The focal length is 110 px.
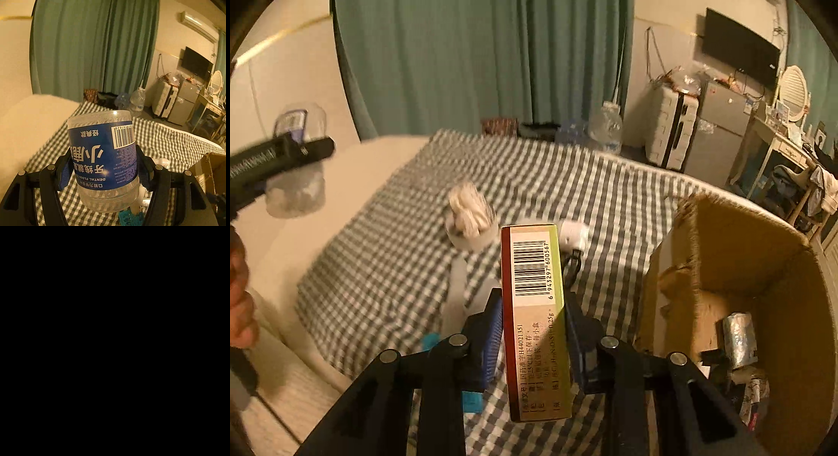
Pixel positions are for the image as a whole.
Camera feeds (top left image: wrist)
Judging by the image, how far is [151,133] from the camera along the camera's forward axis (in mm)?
467

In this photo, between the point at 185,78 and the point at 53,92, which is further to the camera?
the point at 185,78

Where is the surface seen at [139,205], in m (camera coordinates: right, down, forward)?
(0.080, 0.249, 0.205)

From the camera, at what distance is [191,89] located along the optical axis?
4.569 feet

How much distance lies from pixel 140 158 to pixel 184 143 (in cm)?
51.1

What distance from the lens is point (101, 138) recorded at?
0.066m

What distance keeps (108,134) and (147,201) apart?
29.2 centimetres

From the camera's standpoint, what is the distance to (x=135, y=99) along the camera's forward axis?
62.09 inches

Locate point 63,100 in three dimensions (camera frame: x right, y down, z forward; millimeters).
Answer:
(-294, -80, 585)

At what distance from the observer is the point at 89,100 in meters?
1.675

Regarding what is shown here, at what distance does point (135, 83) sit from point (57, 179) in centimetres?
212.3

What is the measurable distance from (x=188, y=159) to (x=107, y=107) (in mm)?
1412

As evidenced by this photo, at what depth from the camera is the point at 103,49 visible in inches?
69.00

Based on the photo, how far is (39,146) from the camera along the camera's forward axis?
31.8 cm

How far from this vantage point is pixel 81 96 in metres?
1.423

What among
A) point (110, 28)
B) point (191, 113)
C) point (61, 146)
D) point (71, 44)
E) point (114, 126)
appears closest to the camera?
point (114, 126)

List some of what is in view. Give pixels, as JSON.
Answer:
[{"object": "clear dental-floss jar", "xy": [105, 161]}]

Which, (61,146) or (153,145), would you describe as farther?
(153,145)
